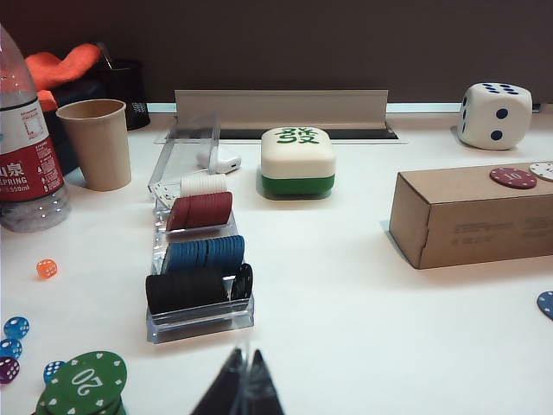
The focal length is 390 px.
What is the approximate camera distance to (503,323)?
29.7cm

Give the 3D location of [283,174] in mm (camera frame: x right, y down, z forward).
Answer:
(0, -38, 436)

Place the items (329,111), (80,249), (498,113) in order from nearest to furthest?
(80,249) < (498,113) < (329,111)

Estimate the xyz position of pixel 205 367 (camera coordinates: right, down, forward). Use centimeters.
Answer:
(-5.3, 10.7, 26.5)

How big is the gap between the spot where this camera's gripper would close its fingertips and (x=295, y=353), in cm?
19.2

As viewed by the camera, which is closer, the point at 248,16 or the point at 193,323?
the point at 193,323

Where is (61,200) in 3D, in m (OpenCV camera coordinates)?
(-0.234, -0.009, 0.416)

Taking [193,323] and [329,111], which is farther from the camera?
[329,111]

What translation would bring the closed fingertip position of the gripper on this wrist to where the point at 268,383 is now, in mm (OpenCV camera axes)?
(-1, 75, 160)

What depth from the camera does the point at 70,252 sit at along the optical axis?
37.7 cm

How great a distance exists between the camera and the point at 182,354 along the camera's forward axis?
275mm

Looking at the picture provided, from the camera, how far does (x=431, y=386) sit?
25.3cm

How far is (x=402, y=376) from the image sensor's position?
0.851 ft

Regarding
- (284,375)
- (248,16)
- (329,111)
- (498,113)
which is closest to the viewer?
(284,375)

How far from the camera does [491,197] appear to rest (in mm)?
329

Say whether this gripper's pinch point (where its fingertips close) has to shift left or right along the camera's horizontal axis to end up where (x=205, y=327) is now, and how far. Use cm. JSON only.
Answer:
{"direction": "left", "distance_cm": 4.8}

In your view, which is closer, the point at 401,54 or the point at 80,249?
the point at 80,249

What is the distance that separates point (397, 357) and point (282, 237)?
0.165 meters

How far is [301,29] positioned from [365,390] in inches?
22.59

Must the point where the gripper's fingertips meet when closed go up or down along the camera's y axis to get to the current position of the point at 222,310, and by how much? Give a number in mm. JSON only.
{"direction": "down", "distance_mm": 35}

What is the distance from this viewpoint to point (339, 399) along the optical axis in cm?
24.6

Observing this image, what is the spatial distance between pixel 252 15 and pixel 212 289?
0.514 m

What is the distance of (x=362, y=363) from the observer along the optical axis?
26.8cm

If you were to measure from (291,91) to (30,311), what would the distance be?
0.506m

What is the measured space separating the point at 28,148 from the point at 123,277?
0.152 m

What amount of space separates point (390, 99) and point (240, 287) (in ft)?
1.800

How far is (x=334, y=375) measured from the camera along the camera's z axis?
0.260 m
